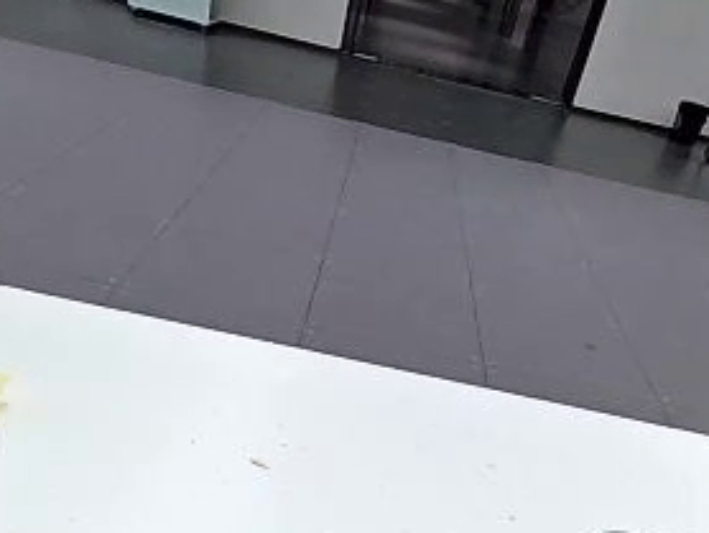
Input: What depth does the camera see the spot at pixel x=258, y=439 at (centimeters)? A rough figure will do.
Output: About 37 centimetres.
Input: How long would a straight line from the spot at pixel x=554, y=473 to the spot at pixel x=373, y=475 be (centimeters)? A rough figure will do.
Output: About 10 centimetres.
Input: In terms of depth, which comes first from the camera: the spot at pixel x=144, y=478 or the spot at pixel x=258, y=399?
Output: The spot at pixel x=144, y=478.
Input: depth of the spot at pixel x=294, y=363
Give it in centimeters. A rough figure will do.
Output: About 44 centimetres.
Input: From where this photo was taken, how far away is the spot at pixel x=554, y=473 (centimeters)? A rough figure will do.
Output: About 38 centimetres.
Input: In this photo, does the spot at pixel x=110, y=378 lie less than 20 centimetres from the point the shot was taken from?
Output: No.
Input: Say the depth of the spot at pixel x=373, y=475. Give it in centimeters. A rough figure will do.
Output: About 35 centimetres.
